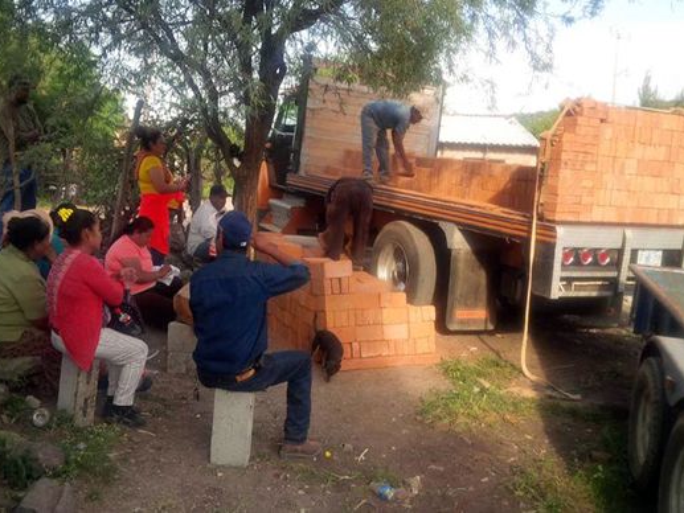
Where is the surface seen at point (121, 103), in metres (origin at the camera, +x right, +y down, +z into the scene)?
(-2.17, -1.50, 7.21)

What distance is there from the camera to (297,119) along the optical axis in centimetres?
976

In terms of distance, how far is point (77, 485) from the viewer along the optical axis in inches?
142

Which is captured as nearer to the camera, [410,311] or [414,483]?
[414,483]

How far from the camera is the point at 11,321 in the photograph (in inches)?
181

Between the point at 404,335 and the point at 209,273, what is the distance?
2579mm

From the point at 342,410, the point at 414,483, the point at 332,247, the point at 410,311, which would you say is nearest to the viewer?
the point at 414,483

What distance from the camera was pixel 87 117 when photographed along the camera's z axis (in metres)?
6.78

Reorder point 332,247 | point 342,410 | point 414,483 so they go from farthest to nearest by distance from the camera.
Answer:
point 332,247 > point 342,410 > point 414,483

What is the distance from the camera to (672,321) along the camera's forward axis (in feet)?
13.3

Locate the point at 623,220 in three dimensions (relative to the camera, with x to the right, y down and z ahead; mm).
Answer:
(2204, -284, 5650)

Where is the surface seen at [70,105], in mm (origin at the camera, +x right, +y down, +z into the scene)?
(-2477, -1384, 6710)

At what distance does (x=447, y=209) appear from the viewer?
6.54 meters

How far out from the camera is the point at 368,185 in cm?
746

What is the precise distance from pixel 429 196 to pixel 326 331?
227 centimetres

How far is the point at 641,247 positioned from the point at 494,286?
4.75 ft

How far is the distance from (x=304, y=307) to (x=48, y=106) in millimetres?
3883

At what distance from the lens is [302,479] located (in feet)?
13.0

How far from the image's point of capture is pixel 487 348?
6.76 metres

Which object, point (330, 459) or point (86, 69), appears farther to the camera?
point (86, 69)

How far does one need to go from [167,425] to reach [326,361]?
54.1 inches

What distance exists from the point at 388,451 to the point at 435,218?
2.82m
